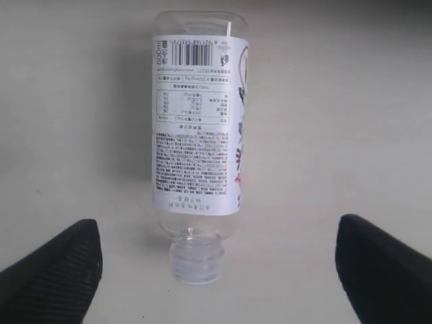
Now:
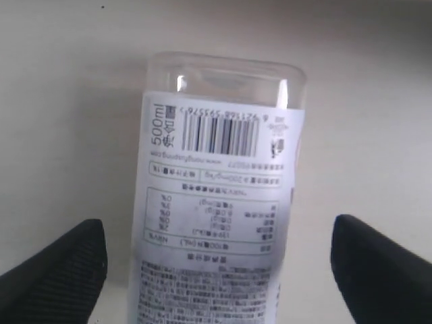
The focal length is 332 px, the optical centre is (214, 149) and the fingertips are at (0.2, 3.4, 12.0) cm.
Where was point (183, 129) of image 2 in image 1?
[172, 52]
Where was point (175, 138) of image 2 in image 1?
[168, 58]
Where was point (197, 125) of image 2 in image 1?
[179, 50]
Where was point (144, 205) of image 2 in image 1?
[155, 101]
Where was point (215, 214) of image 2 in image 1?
[192, 100]
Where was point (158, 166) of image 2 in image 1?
[160, 76]
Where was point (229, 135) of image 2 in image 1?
[196, 54]
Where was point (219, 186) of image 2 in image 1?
[193, 84]
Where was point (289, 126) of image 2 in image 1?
[231, 47]
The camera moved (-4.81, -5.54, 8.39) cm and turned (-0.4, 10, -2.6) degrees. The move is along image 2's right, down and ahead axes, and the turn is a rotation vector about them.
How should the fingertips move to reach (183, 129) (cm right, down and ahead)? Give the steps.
Same point in image 1: (172, 52)
Lens distortion: small
With the camera's turn undone = (172, 52) rotated by (0.4, -10, 2.6) degrees = (116, 43)
Parallax in y = 43 − 129 = -86 px
Pixels from centre = 43 − 149 = -106 px
Depth = (focal length × move down − pixels from centre × move ahead) ÷ parallax = (332 × (-5.54) − (-106) × 8.39) ÷ (-86) = (-1839.28 − (-889.34)) ÷ (-86) = -949.94 ÷ (-86) = 11.0 cm
Right of the camera = (x − centre x) × depth ÷ focal length = (183 − 214) × 11.0 ÷ 332 = -1.0 cm
Down from the camera = (y − centre y) × depth ÷ focal length = (129 − 149) × 11.0 ÷ 332 = -0.7 cm
From the fingertips = (right, down, depth) − fingertips = (-1.0, -0.7, 11.0) − (0.2, 3.4, 12.0) = (-1.2, -4.1, -1.0) cm
Would closing now pinch that exact spot? no
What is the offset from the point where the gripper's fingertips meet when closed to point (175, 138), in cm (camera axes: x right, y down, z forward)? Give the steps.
Same point in image 1: (168, 58)
Lens distortion: small
With the camera's turn undone = (168, 58) rotated by (0.4, -10, 2.6) degrees = (111, 48)
Parallax in y = 48 − 138 = -90 px
Pixels from centre = 48 − 149 = -101 px
Depth = (focal length × move down − pixels from centre × move ahead) ÷ parallax = (332 × (-5.54) − (-101) × 8.39) ÷ (-90) = (-1839.28 − (-847.39)) ÷ (-90) = -991.89 ÷ (-90) = 11.0 cm
Right of the camera = (x − centre x) × depth ÷ focal length = (175 − 214) × 11.0 ÷ 332 = -1.3 cm
Down from the camera = (y − centre y) × depth ÷ focal length = (138 − 149) × 11.0 ÷ 332 = -0.4 cm
From the fingertips = (right, down, depth) − fingertips = (-1.3, -0.4, 11.0) − (0.2, 3.4, 12.0) = (-1.5, -3.8, -1.0) cm
Would closing now pinch that exact spot? no
